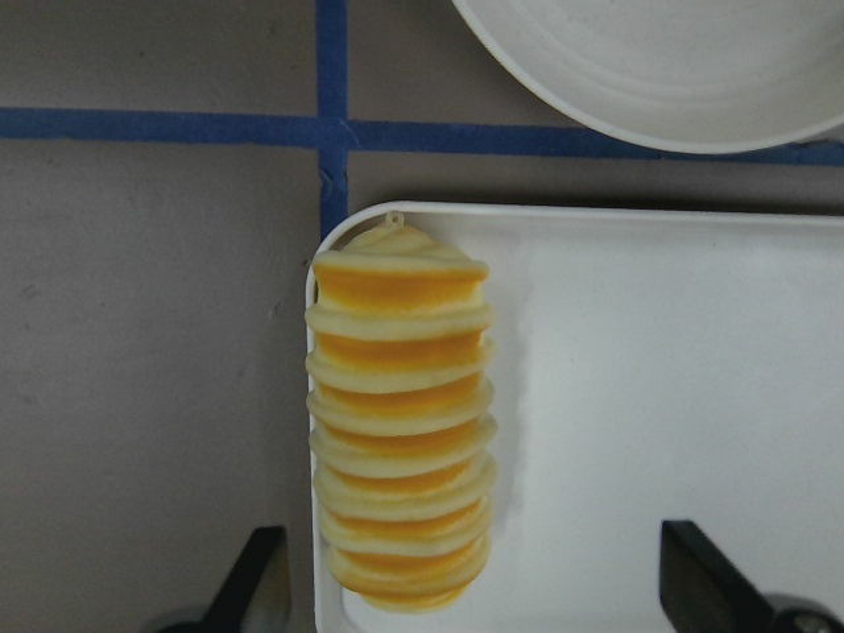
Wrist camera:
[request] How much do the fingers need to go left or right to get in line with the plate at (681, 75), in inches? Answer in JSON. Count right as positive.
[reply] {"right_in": 2.8}
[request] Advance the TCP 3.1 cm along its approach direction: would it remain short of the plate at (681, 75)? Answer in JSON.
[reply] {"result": true}
